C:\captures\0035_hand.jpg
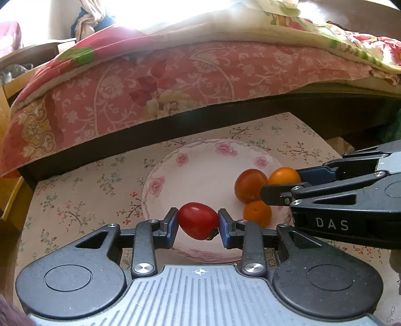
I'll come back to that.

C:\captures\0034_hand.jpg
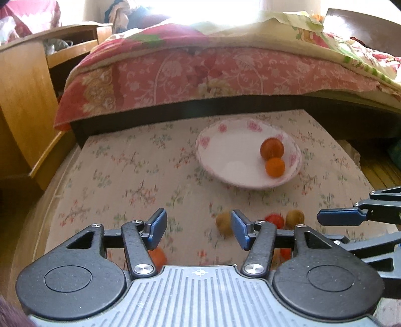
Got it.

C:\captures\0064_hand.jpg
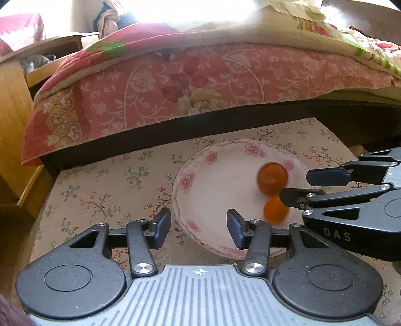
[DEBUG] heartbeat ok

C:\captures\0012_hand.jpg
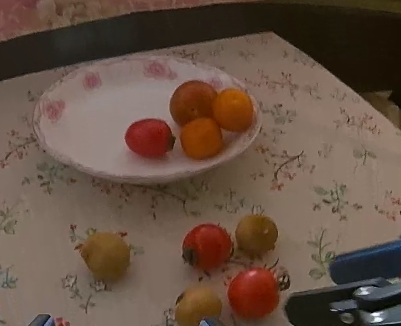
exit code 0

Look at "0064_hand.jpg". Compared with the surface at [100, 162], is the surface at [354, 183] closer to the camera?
Yes.
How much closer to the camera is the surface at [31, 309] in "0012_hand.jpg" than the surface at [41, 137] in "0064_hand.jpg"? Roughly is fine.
2 in.
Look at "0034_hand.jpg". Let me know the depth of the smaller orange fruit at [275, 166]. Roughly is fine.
11 in.
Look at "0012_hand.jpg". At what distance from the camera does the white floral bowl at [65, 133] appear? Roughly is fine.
13 in.
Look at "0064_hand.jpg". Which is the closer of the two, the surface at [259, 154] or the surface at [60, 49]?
The surface at [259, 154].
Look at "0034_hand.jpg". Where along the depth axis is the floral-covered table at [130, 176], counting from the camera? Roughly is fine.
12 in.
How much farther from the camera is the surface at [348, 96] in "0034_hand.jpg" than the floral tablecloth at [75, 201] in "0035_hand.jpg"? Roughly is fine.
7 in.
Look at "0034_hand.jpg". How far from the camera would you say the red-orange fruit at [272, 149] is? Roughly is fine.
11 in.
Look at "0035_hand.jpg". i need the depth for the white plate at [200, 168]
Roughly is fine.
11 in.
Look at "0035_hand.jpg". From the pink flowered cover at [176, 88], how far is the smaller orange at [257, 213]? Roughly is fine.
9 in.
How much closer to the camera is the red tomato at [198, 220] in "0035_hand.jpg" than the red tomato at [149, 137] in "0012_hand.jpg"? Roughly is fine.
7 in.
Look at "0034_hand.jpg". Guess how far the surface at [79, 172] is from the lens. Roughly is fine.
12 in.
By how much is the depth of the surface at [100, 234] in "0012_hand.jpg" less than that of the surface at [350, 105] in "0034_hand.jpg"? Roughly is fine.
9 in.
